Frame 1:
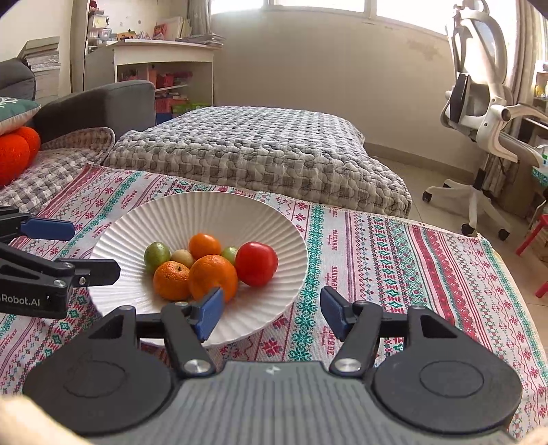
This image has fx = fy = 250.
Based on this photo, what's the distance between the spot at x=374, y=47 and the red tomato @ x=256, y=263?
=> 72.9 in
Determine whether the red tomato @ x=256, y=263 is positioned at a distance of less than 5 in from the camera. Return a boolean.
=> false
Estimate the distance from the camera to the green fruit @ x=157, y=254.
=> 8.7 in
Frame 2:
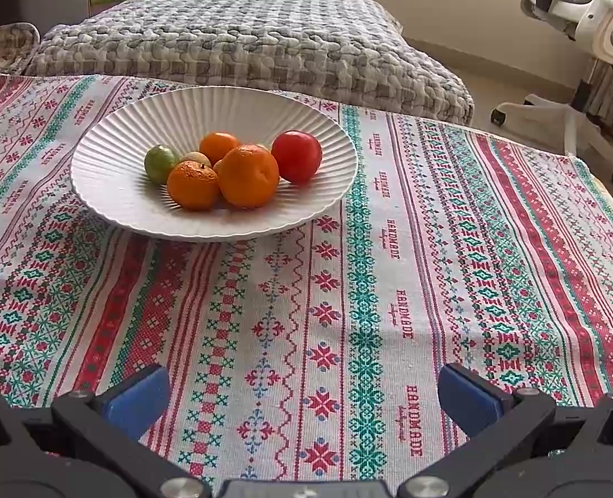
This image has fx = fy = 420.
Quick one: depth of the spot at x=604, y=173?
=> 46.1 in
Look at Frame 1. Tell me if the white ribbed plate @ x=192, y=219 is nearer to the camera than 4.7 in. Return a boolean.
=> false
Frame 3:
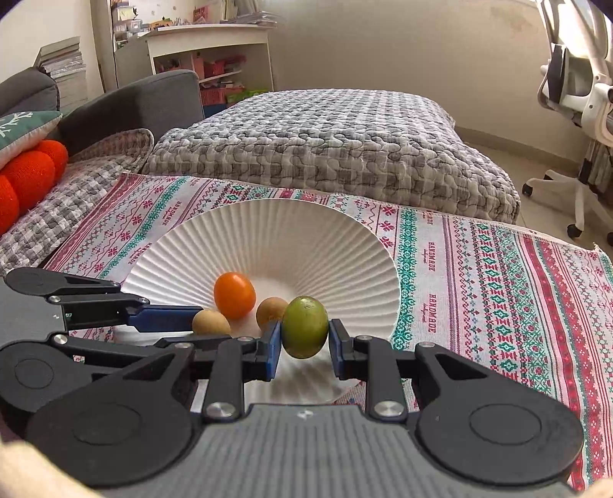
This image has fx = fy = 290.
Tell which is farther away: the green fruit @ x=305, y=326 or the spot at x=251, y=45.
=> the spot at x=251, y=45
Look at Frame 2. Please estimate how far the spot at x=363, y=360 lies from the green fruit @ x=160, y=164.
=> 7.5 in
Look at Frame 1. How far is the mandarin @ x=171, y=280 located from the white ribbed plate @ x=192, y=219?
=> 4.2 in
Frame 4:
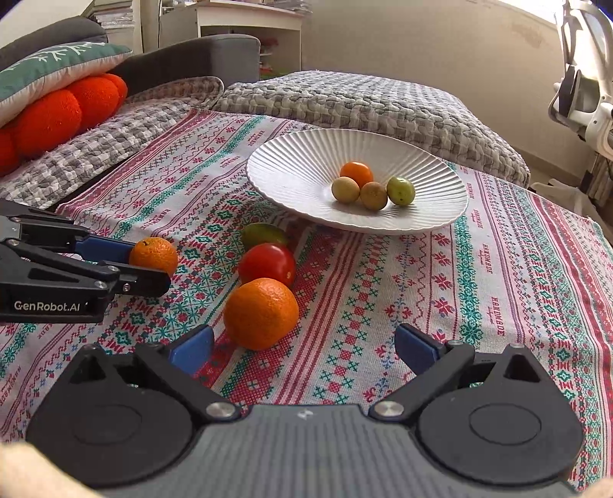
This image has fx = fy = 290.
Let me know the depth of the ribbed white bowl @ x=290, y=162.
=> 11.2 in
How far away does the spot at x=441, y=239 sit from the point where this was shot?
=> 9.3 in
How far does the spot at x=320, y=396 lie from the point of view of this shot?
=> 5.4 in
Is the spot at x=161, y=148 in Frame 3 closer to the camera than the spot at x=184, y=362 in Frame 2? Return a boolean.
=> false
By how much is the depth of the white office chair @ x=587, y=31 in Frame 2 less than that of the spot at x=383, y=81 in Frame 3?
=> 24.9 in
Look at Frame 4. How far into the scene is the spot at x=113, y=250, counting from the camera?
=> 6.6 in
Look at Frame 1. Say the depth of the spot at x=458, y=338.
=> 2.2 in
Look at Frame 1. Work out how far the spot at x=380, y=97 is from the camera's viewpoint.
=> 59.1 in
